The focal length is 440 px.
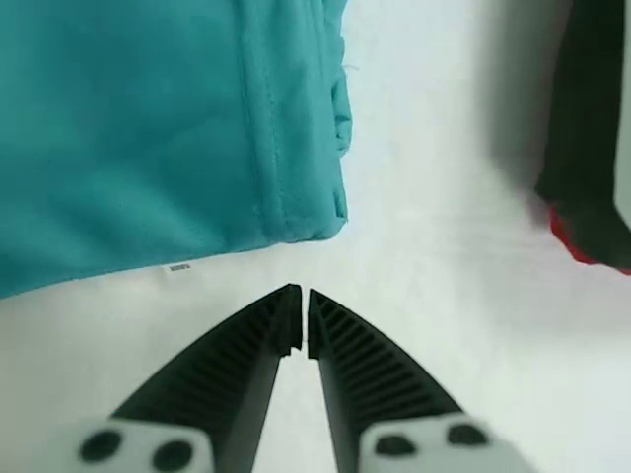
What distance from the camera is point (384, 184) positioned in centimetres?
15.9

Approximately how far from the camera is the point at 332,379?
0.10 metres

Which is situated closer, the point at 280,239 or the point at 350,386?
the point at 350,386

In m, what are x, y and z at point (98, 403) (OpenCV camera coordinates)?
(-0.089, 0.065, 0.175)

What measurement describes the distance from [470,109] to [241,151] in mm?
80

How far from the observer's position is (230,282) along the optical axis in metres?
0.17

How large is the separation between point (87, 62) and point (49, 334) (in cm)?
10.1

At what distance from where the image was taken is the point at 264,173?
0.15 metres

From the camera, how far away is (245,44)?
141 millimetres

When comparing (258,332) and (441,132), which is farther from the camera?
(441,132)

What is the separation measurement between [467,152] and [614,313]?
0.08m

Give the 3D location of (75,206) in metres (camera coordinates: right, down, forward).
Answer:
(-0.086, -0.010, 0.154)

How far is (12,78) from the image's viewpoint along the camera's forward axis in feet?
0.48

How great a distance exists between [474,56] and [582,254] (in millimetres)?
74

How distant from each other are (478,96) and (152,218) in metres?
0.12

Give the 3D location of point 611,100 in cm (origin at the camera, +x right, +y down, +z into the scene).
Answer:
(7.6, -3.7, 11.9)

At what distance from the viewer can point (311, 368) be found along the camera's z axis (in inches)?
6.77

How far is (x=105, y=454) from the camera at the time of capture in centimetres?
7.1

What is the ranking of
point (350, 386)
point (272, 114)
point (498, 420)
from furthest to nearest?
1. point (498, 420)
2. point (272, 114)
3. point (350, 386)

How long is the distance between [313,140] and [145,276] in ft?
0.27

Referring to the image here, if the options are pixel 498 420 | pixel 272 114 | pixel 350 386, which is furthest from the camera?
pixel 498 420

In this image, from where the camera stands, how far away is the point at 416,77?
0.15 meters

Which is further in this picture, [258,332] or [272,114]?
[272,114]
